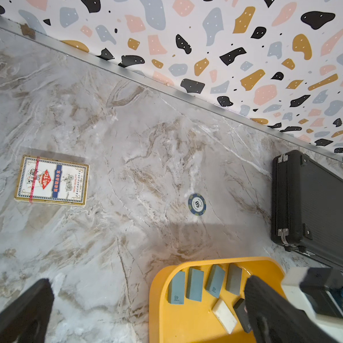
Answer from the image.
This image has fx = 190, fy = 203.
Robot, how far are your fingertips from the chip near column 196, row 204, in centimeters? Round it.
29 cm.
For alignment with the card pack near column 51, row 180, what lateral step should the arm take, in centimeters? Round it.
Left by 13 cm.
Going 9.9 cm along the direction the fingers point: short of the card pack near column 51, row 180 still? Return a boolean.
True
